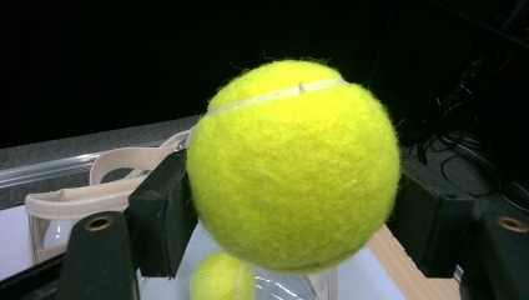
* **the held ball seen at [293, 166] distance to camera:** 6.3 centimeters.
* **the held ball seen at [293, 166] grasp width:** 5.8 centimeters.
